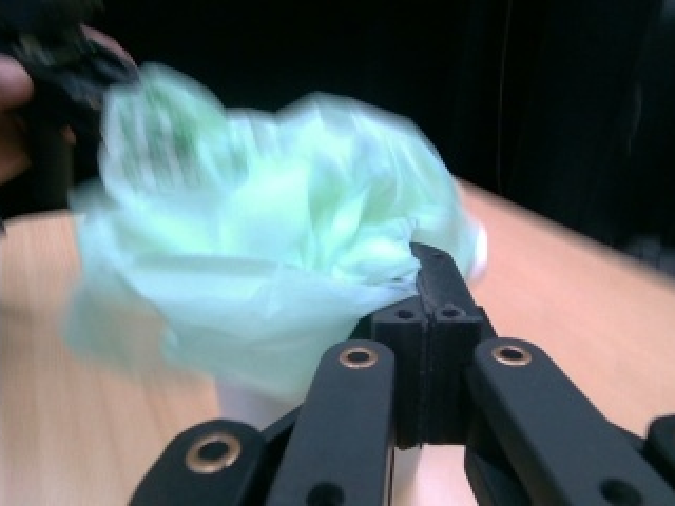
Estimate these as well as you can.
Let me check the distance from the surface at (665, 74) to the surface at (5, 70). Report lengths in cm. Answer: about 172.6 cm
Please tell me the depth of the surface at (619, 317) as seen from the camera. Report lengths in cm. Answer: about 42.8 cm
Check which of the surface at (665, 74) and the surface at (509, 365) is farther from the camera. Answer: the surface at (665, 74)
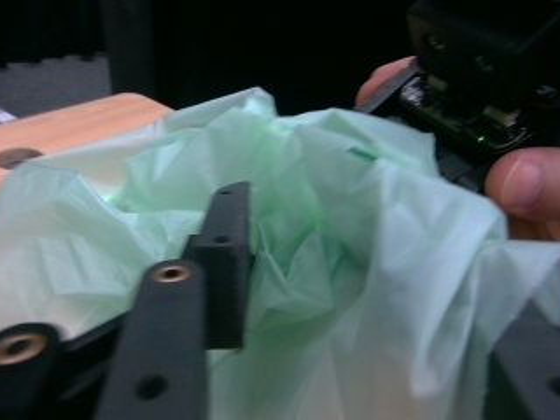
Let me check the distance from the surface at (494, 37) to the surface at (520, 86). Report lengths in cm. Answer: about 2.1 cm
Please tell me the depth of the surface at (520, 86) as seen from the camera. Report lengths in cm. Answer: about 14.3 cm
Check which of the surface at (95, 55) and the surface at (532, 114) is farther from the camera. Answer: the surface at (95, 55)
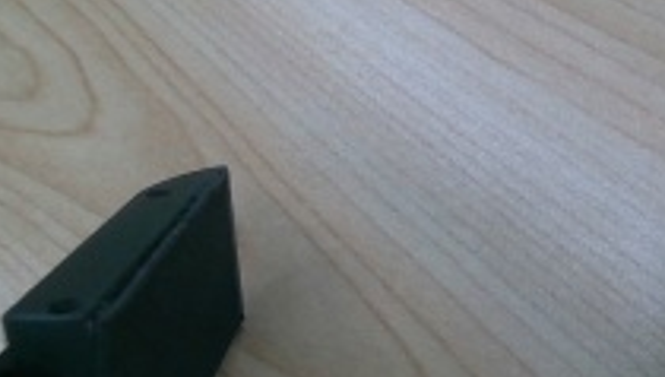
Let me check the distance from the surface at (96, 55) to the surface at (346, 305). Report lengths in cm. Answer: about 6.7 cm
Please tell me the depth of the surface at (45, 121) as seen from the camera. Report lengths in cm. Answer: about 12.7 cm
